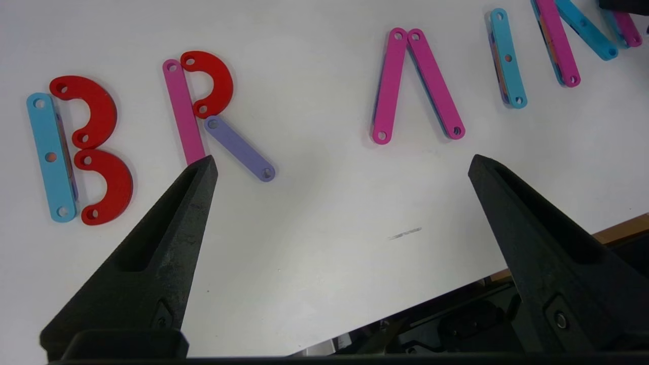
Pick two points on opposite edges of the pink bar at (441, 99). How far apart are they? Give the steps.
Real span ≈ 13.2 cm
Opposite edges: (412, 29), (458, 138)
Span in the image = sqrt((458 - 412)^2 + (138 - 29)^2) = 118 px
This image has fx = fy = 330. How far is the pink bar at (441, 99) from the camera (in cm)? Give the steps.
Distance = focal length * real span / span in the image = 330 * 13.2 / 118 = 36.9 cm
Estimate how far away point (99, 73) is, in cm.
31.8
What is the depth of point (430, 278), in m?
0.345
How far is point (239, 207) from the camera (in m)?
0.324
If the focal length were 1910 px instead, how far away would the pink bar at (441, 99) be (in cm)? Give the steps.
Distance = focal length * real span / span in the image = 1910 * 13.2 / 118 = 213.7 cm
